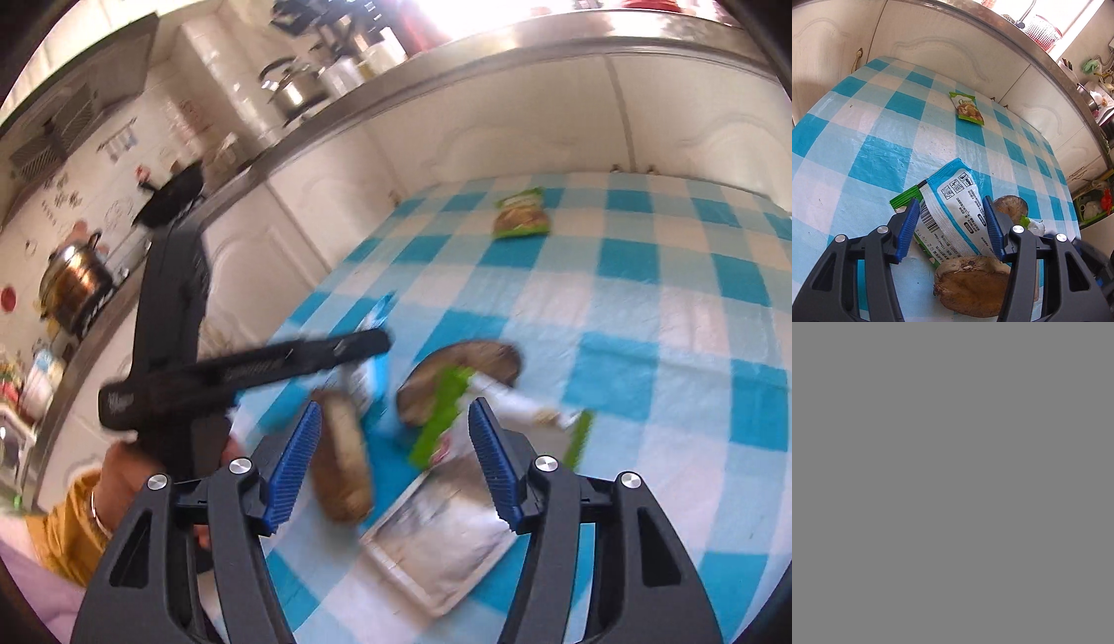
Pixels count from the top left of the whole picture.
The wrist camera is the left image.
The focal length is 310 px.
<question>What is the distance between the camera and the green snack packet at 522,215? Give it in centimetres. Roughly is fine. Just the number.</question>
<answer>28</answer>
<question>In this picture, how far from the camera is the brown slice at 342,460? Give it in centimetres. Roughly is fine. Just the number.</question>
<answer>13</answer>
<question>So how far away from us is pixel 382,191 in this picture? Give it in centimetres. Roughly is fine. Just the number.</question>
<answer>56</answer>
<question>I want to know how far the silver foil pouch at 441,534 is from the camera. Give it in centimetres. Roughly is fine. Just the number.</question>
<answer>12</answer>
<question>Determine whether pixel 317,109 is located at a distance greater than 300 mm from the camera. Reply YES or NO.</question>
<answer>YES.</answer>
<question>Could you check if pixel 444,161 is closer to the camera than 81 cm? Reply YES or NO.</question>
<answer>YES.</answer>
